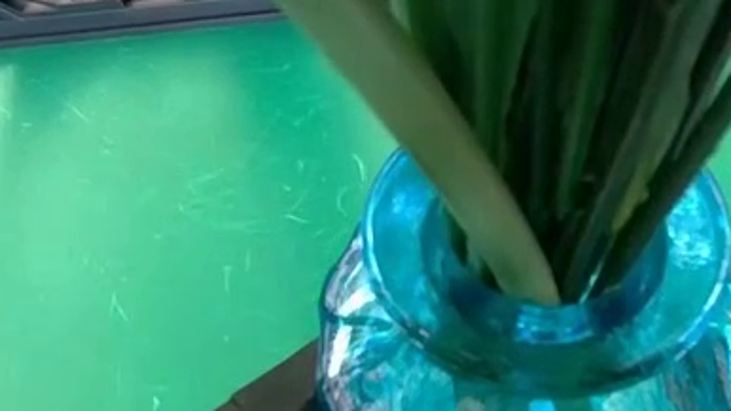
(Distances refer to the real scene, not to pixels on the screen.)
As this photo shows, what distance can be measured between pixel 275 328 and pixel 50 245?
0.409ft

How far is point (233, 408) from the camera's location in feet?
0.238

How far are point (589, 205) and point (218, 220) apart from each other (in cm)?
26.0

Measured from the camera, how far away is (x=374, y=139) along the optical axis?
0.318 m

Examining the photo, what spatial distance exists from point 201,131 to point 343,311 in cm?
27.9

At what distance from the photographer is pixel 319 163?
1.030 feet

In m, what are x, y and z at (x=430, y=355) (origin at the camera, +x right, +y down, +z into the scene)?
(0.007, 0.017, 0.067)

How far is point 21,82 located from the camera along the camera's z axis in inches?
15.40

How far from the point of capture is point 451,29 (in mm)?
52

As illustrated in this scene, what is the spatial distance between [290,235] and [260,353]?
0.058 metres

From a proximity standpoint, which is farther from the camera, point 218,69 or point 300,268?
point 218,69

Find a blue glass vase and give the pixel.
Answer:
(552,383)

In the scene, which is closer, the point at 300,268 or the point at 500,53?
the point at 500,53

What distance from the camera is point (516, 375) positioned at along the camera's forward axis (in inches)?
2.46

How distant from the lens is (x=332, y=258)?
0.277 metres

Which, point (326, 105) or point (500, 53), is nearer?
point (500, 53)

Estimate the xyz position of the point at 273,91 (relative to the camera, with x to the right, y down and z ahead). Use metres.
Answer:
(-0.049, -0.062, 0.352)

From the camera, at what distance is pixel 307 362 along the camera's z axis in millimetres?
86
